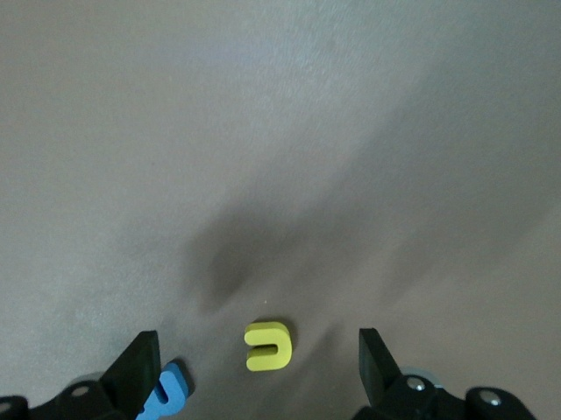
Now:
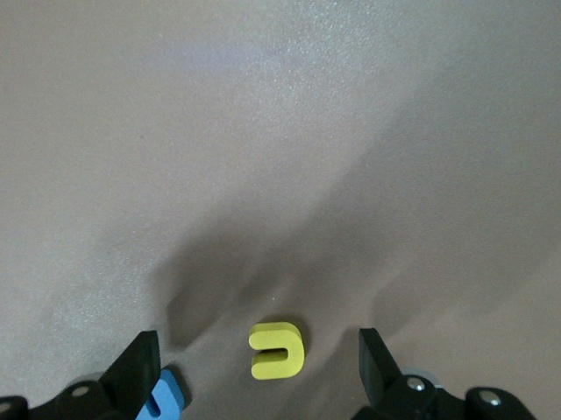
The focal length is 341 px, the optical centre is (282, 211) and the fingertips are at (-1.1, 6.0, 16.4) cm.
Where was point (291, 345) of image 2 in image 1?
[281, 341]
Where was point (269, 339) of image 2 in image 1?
[262, 337]
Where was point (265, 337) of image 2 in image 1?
[258, 334]
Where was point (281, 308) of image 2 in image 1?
[273, 310]
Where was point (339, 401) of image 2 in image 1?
[323, 390]
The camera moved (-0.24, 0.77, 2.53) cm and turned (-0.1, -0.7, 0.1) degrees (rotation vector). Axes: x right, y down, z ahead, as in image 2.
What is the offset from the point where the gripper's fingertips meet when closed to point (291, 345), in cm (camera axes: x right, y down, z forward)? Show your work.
Same point in image 1: (281, 341)
Lens distortion: small
Corrected for the turn = (281, 341) rotated by (0.1, 0.7, -0.1) degrees = (285, 340)
Disparity in x = 285 − 291 = -6 px, too small to triangulate
Depth by eye ≈ 15.1 cm
Right of the camera = (x − centre x) × depth / focal length = (291 − 282) × 15.1 / 341 = 0.4 cm
Down from the camera = (y − centre y) × depth / focal length = (345 − 211) × 15.1 / 341 = 5.9 cm
From the fingertips = (right, down, depth) − fingertips = (0.4, 5.9, 15.1) − (-1.1, 6.0, 16.4) = (1.5, -0.1, -1.3) cm
Between the fingers? yes
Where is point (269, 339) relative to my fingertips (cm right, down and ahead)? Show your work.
Same point in image 1: (262, 337)
Lens distortion: small
Corrected for the turn = (262, 337) rotated by (0.1, 0.7, -0.1) degrees = (266, 336)
Disparity in x = 266 − 269 = -3 px, too small to triangulate
Depth by eye ≈ 15.0 cm
Right of the camera = (x − centre x) × depth / focal length = (269 − 282) × 15.0 / 341 = -0.6 cm
Down from the camera = (y − centre y) × depth / focal length = (339 − 211) × 15.0 / 341 = 5.6 cm
From the fingertips = (right, down, depth) − fingertips = (-0.6, 5.6, 15.0) − (-1.1, 6.0, 16.4) = (0.5, -0.4, -1.4) cm
Between the fingers? yes
